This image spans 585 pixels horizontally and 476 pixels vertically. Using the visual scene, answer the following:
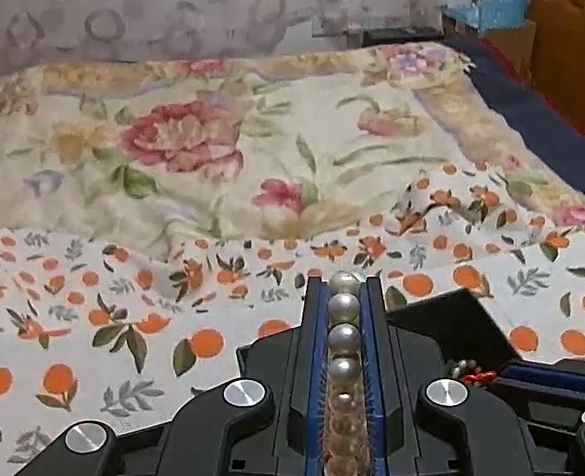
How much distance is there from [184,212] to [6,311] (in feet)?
1.382

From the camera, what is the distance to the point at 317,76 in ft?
4.052

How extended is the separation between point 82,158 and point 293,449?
98.6cm

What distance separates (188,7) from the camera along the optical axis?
71.38 inches

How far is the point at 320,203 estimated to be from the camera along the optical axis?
0.852m

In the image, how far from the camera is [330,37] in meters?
2.025

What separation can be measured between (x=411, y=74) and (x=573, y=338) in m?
1.067

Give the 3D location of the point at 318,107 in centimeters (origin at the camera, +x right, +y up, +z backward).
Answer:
(5.8, 29.3, -112.8)

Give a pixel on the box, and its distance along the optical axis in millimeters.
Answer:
[448, 317], 269 millimeters

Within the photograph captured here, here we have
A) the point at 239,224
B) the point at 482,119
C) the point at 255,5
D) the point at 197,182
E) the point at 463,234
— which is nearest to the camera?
the point at 463,234

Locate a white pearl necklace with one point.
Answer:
(345, 373)

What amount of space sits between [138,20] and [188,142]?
1.084m

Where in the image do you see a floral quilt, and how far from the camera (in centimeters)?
[221, 142], 101.5 centimeters

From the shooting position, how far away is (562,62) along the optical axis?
1.582 m

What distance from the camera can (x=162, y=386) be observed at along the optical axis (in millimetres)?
286

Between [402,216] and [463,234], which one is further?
[402,216]

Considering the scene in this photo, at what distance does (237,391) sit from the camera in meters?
0.082

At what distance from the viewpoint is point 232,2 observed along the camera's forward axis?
6.042 feet

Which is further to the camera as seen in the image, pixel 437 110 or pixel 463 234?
pixel 437 110

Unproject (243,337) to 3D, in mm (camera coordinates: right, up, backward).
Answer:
(-31, -62, -314)
